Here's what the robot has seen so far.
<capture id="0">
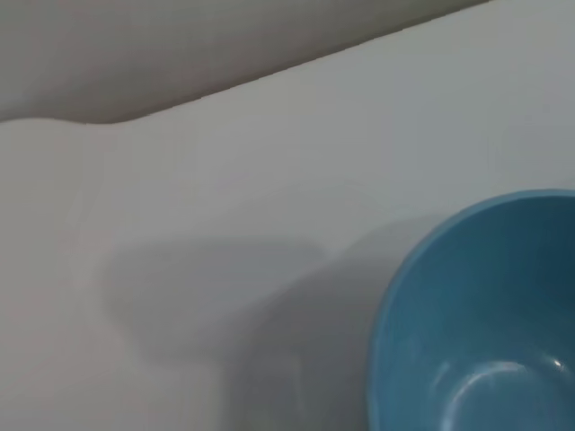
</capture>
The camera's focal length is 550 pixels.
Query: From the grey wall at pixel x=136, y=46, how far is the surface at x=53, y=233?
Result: My estimate is 10.7cm.
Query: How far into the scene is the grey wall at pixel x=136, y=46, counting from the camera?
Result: Roughly 29.1cm from the viewpoint.
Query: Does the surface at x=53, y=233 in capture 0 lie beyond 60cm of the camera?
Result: No
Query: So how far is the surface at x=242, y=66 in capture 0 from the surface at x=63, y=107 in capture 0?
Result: Straight line: 10.9cm.
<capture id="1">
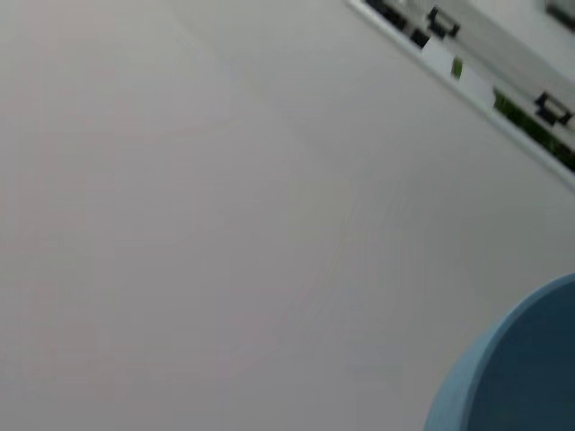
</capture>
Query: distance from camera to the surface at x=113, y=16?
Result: Around 81.8cm.
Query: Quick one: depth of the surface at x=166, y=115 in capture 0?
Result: 29.9cm from the camera.
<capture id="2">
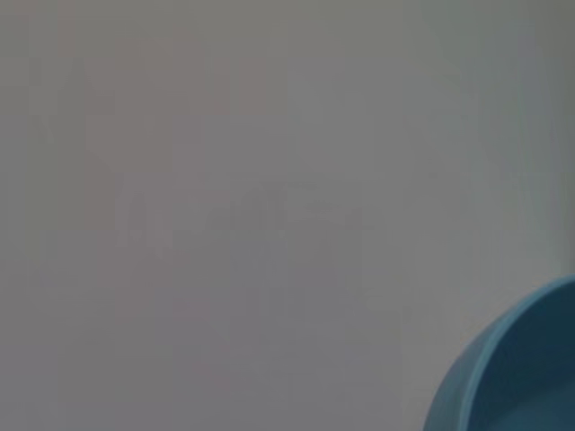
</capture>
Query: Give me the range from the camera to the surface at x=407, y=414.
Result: Maybe 45.8cm.
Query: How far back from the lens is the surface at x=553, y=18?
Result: Around 60.2cm.
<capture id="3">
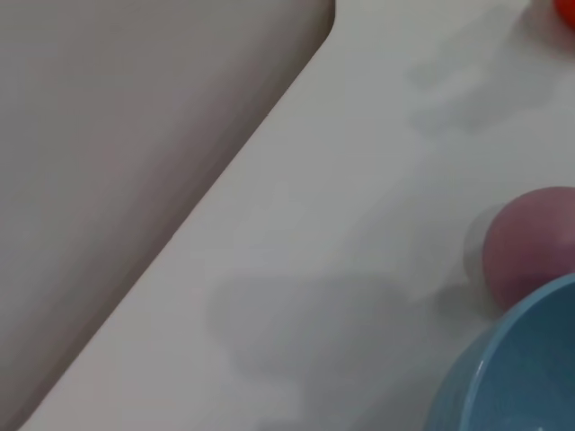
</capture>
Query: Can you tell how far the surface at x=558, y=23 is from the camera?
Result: About 35.2cm from the camera.
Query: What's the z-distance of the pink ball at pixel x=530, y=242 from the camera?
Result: 24.2cm or so.
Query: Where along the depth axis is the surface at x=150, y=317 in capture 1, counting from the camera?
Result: Roughly 53.8cm from the viewpoint.
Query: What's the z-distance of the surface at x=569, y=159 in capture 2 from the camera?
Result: Close to 64.0cm.
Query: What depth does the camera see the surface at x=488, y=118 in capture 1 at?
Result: It's 104.1cm away.
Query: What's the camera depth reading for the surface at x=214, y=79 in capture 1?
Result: Close to 80.0cm.
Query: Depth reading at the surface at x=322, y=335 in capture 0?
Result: I'd estimate 24.7cm.
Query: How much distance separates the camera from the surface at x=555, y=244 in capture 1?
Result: Looks like 85.9cm.
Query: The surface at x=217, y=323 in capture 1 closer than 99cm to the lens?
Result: Yes
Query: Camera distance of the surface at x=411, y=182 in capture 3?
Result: Estimated at 32.3cm.
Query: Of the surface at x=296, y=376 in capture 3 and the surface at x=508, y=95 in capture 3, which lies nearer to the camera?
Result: Should be the surface at x=296, y=376 in capture 3.
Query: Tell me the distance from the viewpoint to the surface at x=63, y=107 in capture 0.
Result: The camera is 30.1cm from the surface at x=63, y=107 in capture 0.
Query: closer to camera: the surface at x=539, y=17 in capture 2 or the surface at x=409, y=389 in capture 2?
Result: The surface at x=409, y=389 in capture 2 is nearer.
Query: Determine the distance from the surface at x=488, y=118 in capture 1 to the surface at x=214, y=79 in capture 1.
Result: Straight line: 54.4cm.
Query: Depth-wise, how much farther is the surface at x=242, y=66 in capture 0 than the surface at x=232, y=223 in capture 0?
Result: About 7.2cm.
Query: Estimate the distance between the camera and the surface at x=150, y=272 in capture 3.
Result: Looks like 33.4cm.
